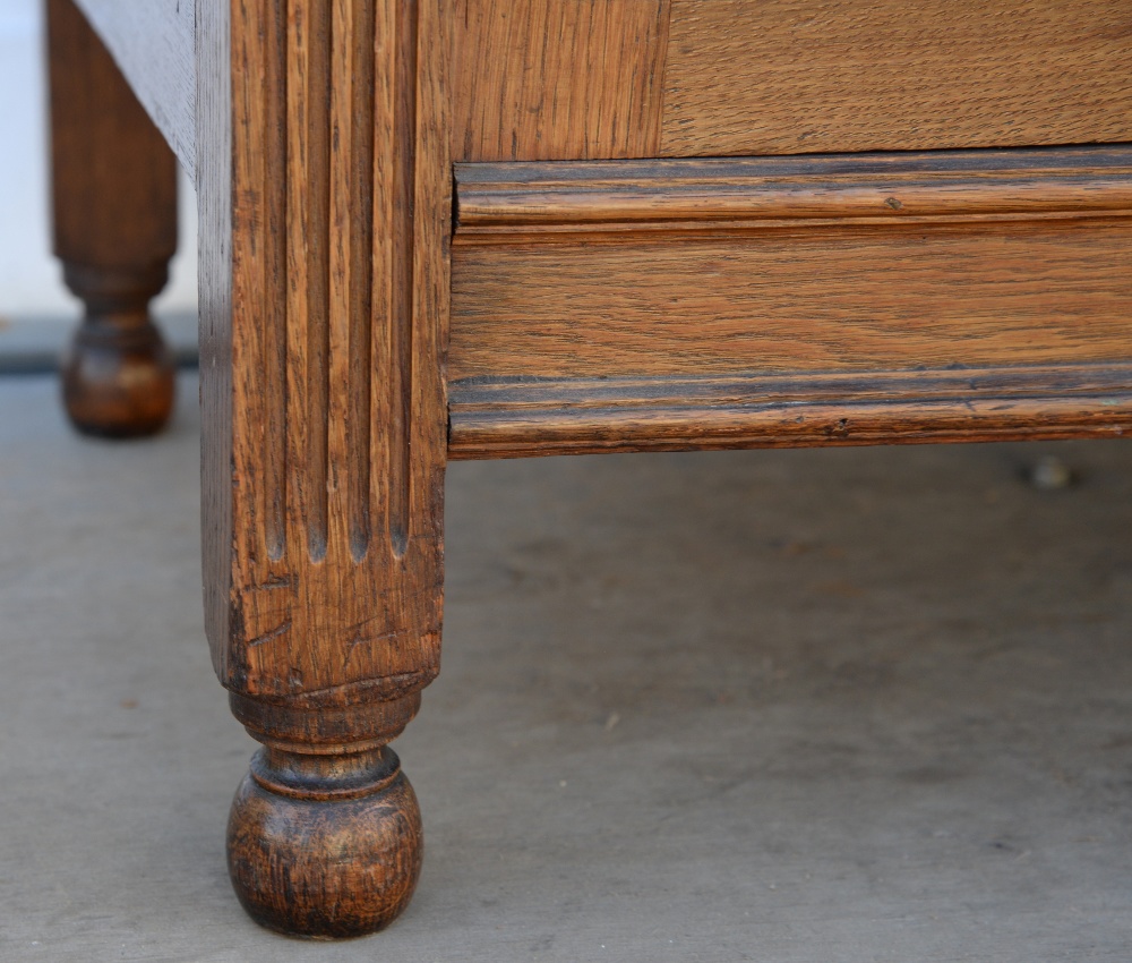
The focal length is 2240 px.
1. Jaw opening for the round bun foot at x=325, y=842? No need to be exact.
5 cm
